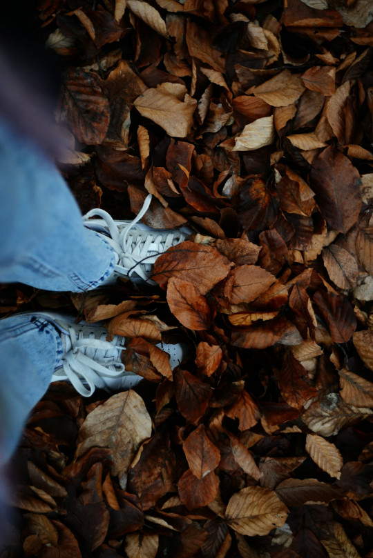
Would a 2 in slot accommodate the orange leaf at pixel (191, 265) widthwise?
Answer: No.
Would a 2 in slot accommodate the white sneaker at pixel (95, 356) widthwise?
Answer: No.
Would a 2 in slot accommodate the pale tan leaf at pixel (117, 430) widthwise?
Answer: No.
